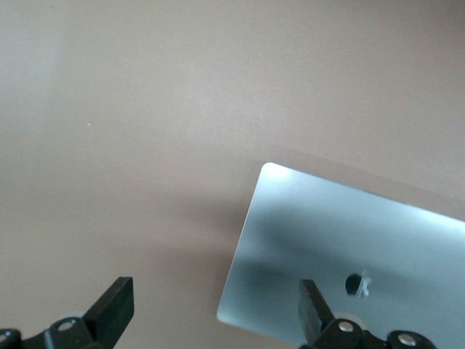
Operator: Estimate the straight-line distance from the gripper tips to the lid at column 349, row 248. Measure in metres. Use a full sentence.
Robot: The lid at column 349, row 248 lies roughly 0.234 metres from the fingertips.
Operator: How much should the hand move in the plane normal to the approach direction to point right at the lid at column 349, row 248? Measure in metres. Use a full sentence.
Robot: The sideways and vertical offset from the gripper's axis to the lid at column 349, row 248 is 0.150 metres right and 0.039 metres down.
